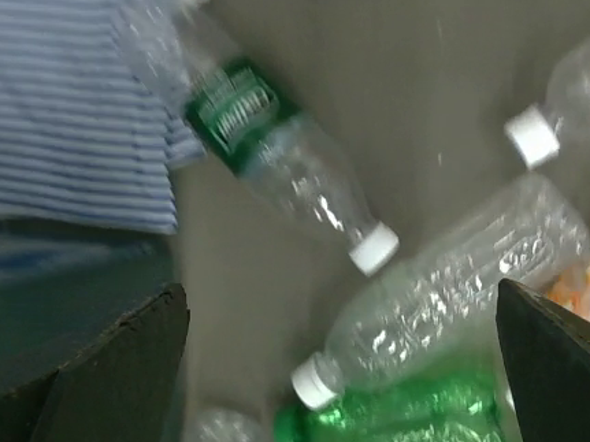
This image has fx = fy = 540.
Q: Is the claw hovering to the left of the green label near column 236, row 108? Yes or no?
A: no
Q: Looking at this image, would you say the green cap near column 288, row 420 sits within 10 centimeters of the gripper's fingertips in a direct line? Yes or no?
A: no
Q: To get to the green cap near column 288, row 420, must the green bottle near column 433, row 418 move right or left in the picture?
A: left
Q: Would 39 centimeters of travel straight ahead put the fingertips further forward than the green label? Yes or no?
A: yes
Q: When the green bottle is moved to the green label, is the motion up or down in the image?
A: up
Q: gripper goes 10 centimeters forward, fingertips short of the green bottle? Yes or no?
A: no
